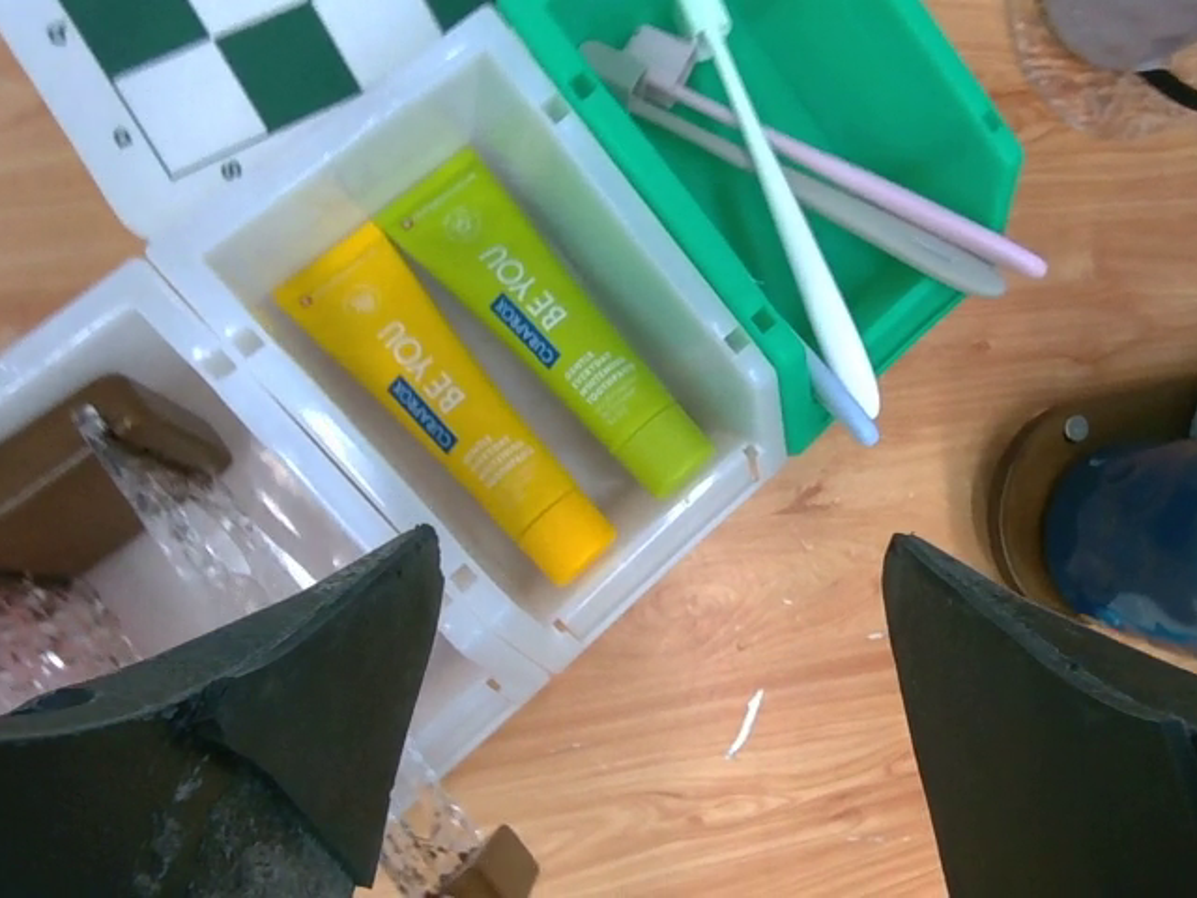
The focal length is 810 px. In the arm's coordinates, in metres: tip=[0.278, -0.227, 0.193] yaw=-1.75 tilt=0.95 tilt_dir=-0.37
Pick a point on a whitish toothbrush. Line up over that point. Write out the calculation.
Whitish toothbrush: pixel (816, 289)
Going straight down, the gripper lands at: (567, 519)
Offset right in the picture ≈ 0.089 m
Offset up in the picture ≈ 0.084 m
Picture right, in the arm's axes = (cos(yaw), sin(yaw)) = (cos(-1.75), sin(-1.75)) = (-0.178, -0.984)
Picture up, in the arm's axes = (-sin(yaw), cos(yaw)) = (0.984, -0.178)
Move = offset right × picture right + offset up × picture up = 0.089 × (-0.178, -0.984) + 0.084 × (0.984, -0.178) = (0.067, -0.103) m
Target = tip + move = (0.278, -0.227) + (0.067, -0.103) = (0.345, -0.330) m
Length of the move = √(0.067² + (-0.103)²) = 0.123 m
Already lined up (within 0.02 m)? 0.123 ≥ 0.02, so no
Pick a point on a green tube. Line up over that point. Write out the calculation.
Green tube: pixel (459, 225)
Going straight down, the gripper lands at: (567, 519)
Offset right in the picture ≈ -0.037 m
Offset up in the picture ≈ 0.106 m
Picture right, in the arm's axes = (cos(yaw), sin(yaw)) = (cos(-1.75), sin(-1.75)) = (-0.178, -0.984)
Picture up, in the arm's axes = (-sin(yaw), cos(yaw)) = (0.984, -0.178)
Move = offset right × picture right + offset up × picture up = -0.037 × (-0.178, -0.984) + 0.106 × (0.984, -0.178) = (0.111, 0.018) m
Target = tip + move = (0.278, -0.227) + (0.111, 0.018) = (0.389, -0.209) m
Length of the move = √(0.111² + 0.018²) = 0.112 m
Already lined up (within 0.02 m)? 0.112 ≥ 0.02, so no
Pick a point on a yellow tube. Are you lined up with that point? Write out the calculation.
Yellow tube: pixel (354, 298)
Going straight down, the gripper lands at: (567, 519)
Offset right in the picture ≈ -0.073 m
Offset up in the picture ≈ 0.078 m
Picture right, in the arm's axes = (cos(yaw), sin(yaw)) = (cos(-1.75), sin(-1.75)) = (-0.178, -0.984)
Picture up, in the arm's axes = (-sin(yaw), cos(yaw)) = (0.984, -0.178)
Move = offset right × picture right + offset up × picture up = -0.073 × (-0.178, -0.984) + 0.078 × (0.984, -0.178) = (0.090, 0.058) m
Target = tip + move = (0.278, -0.227) + (0.090, 0.058) = (0.368, -0.169) m
Length of the move = √(0.090² + 0.058²) = 0.107 m
Lined up (within 0.02 m)? 0.107 ≥ 0.02, so no
